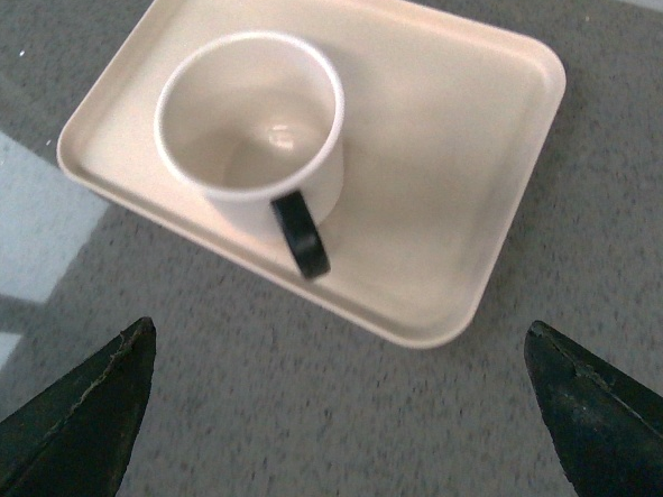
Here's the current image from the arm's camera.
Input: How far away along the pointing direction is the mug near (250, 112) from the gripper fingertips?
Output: 0.210 metres
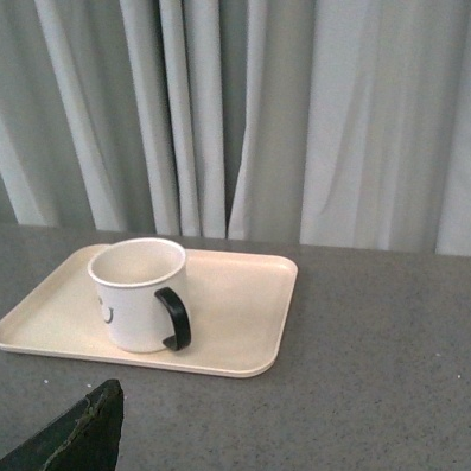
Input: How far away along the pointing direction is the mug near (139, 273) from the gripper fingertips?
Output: 0.374 metres
